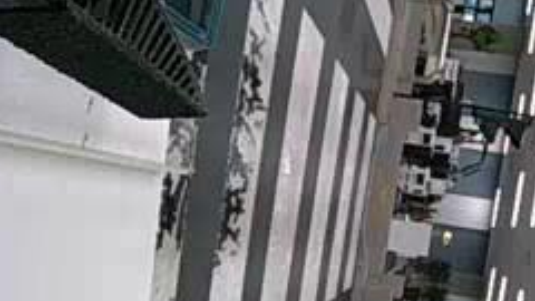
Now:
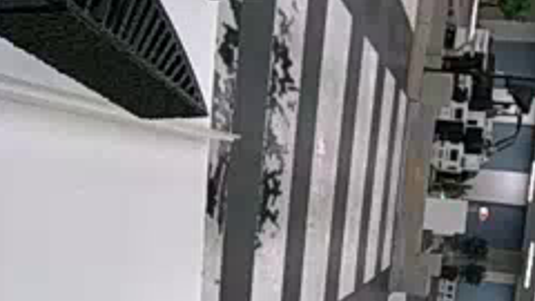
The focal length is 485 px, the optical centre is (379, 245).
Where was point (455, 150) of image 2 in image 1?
[422, 174]
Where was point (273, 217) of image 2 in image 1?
[234, 235]
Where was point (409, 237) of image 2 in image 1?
[372, 258]
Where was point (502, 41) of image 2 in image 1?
[471, 71]
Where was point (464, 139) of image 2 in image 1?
[431, 164]
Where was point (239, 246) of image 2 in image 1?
[197, 263]
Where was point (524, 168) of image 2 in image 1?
[489, 194]
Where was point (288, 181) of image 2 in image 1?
[252, 199]
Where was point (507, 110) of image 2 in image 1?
[473, 137]
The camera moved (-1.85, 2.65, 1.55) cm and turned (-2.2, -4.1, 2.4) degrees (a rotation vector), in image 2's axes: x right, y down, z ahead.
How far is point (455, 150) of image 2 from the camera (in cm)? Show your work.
Match in image 1: (422, 174)
Lens distortion: small
Without the rotation = (422, 174) rotated by (2.2, 4.1, -2.4) degrees = (454, 152)
Disparity in y = 152 - 150 = 2 px, too small to triangulate
Depth by eye ≈ 907.9 cm
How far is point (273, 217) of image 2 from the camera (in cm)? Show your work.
Match in image 1: (234, 235)
Lens distortion: small
Without the rotation = (234, 235) rotated by (2.2, 4.1, -2.4) degrees = (270, 222)
Disparity in y = 222 - 217 = 5 px, too small to triangulate
Depth by eye ≈ 265.5 cm
